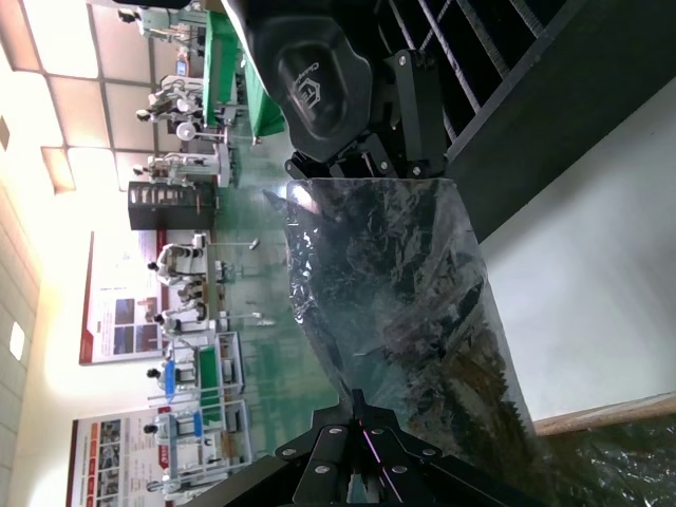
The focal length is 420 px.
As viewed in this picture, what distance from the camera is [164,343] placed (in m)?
7.511

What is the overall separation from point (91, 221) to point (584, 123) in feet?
30.123

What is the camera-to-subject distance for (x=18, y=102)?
6543 millimetres

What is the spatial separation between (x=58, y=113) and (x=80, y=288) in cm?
306.7

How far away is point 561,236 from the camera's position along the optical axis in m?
0.442

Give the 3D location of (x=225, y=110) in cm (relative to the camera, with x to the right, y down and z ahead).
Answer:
(-146.7, -188.7, 552.7)

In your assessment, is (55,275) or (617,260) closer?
(617,260)

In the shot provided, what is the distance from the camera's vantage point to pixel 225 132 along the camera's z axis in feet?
21.297

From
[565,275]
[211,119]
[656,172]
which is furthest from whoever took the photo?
[211,119]

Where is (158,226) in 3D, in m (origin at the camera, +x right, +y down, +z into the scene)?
(-3.402, -0.481, 7.980)

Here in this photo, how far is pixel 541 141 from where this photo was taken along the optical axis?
38.2cm

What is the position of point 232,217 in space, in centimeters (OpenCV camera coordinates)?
(-171.6, -57.7, 696.4)

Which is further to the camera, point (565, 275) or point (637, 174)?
point (565, 275)

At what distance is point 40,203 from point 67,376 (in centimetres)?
313.3

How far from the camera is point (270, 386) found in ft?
16.250

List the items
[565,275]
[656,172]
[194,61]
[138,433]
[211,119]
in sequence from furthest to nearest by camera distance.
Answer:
[138,433]
[194,61]
[211,119]
[565,275]
[656,172]

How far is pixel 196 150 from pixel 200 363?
348.9 centimetres

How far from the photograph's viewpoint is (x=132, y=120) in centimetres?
730.8

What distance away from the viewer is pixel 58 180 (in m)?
7.978

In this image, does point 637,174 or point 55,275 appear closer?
point 637,174

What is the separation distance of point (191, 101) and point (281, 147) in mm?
2374

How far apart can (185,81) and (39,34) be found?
7.069 ft

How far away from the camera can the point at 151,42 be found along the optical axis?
244.27 inches
